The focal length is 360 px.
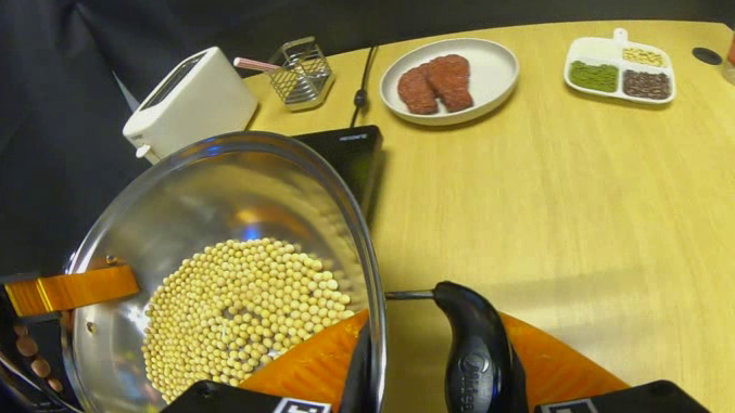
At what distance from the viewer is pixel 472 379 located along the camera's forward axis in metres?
0.091

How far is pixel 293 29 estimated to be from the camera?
63.5 cm

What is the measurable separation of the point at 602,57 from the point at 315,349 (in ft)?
1.750

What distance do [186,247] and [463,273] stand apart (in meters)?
0.246

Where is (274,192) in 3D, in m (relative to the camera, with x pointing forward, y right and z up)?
(0.224, -0.062, 0.009)

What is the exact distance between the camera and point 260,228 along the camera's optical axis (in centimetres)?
25.0

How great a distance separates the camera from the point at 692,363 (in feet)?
0.528

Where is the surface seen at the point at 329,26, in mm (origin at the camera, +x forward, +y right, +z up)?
(620, -93, 406)

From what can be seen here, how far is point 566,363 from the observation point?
87mm

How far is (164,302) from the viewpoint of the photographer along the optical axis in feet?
0.811

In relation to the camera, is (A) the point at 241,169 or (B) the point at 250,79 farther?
(B) the point at 250,79

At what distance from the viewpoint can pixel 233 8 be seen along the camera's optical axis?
0.602m

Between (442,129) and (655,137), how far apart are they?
0.896ft

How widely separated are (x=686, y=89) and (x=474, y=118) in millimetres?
319

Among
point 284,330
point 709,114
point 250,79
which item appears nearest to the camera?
point 284,330

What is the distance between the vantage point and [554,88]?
401 millimetres

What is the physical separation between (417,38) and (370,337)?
0.659 meters

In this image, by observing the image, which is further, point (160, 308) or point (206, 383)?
point (160, 308)

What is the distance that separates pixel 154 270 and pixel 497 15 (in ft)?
2.246

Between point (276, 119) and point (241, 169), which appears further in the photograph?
point (276, 119)

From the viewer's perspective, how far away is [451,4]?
533mm

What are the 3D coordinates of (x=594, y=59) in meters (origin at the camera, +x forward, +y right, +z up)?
(0.383, 0.322, 0.240)

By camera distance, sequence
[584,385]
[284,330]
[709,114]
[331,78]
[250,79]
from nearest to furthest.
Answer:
1. [584,385]
2. [284,330]
3. [709,114]
4. [331,78]
5. [250,79]
